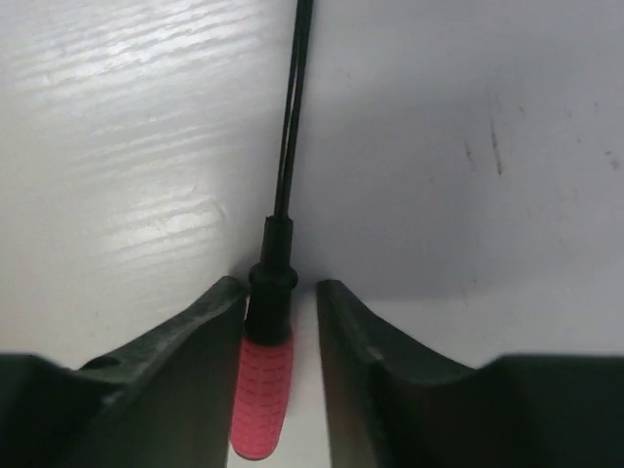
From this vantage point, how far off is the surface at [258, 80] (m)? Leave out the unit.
0.119
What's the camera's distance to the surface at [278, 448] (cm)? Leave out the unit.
18.7
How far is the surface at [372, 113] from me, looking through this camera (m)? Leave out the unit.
0.126
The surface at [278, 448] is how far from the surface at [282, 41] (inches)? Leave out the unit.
6.5
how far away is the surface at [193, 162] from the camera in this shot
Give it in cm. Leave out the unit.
12.7
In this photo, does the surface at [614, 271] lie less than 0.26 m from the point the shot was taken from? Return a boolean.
True
